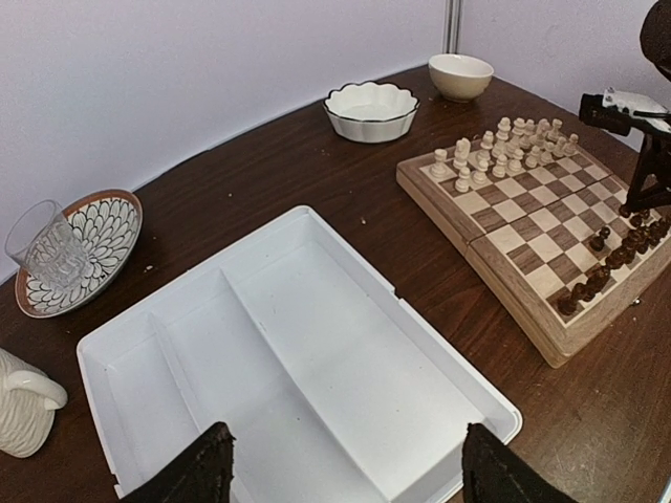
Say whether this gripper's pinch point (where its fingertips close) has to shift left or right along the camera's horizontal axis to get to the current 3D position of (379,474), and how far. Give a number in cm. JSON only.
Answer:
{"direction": "right", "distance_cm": 2.3}

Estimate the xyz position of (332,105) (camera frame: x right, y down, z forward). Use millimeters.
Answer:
(-19, -239, 502)

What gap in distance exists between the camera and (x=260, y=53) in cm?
49.1

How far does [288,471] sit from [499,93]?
694 millimetres

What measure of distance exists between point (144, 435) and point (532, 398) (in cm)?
32.9

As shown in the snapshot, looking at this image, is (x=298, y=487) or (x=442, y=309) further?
(x=442, y=309)

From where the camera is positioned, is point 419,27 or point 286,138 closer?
point 286,138

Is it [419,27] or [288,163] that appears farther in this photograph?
[419,27]

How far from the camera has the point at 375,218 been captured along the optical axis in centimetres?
38.9

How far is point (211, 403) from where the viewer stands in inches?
10.34

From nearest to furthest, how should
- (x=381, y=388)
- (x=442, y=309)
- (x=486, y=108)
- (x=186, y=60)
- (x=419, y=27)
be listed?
(x=381, y=388)
(x=442, y=309)
(x=186, y=60)
(x=486, y=108)
(x=419, y=27)

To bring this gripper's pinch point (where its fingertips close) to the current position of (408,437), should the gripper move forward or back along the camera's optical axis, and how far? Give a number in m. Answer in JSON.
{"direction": "forward", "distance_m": 0.147}

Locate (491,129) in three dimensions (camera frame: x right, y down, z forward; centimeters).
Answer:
(23.2, -21.1, 50.1)

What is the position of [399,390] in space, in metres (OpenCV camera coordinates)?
(0.043, 0.101, 0.264)

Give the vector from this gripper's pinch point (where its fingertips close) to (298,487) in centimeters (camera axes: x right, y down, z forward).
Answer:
(-3.5, 11.1, 12.7)

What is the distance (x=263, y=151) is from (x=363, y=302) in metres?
0.296

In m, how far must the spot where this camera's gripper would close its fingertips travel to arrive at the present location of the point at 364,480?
0.166

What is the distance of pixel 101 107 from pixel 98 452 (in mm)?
433

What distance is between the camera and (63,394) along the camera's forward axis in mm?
239

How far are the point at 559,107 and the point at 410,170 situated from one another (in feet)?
1.408

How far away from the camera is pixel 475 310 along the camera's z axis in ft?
1.011

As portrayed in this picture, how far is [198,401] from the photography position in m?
0.264

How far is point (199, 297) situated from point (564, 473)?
14.03 inches

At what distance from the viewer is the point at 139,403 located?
0.261 m

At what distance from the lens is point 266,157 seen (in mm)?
479

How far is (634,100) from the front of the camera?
0.714 feet

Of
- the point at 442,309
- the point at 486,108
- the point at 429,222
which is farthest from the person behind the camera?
the point at 486,108
